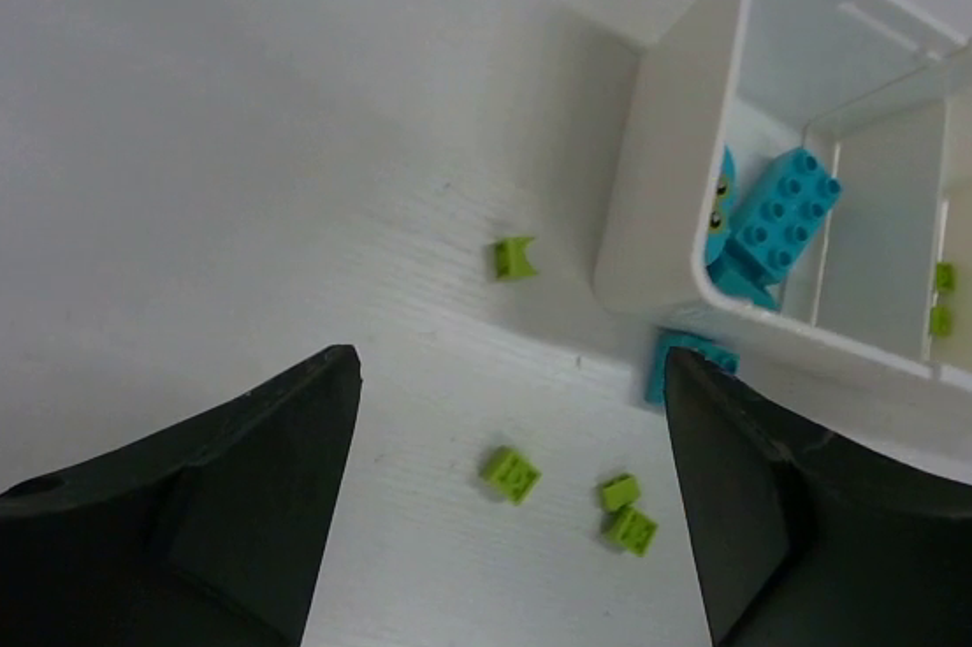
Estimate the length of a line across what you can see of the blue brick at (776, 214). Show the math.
Real size ≈ 3.5 cm
Endpoints: (749, 194), (810, 238)
Size in the image = √((810 - 749)² + (238 - 194)²) = 75 px
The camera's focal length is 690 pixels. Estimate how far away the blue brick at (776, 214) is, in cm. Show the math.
Distance = focal length · real size / size in the image = 690 · 3.5 / 75 = 32.2 cm
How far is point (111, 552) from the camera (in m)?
0.06
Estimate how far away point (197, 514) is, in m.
0.08
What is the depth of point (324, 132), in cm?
26.2
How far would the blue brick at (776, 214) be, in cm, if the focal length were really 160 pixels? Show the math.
Distance = focal length · real size / size in the image = 160 · 3.5 / 75 = 7.5 cm
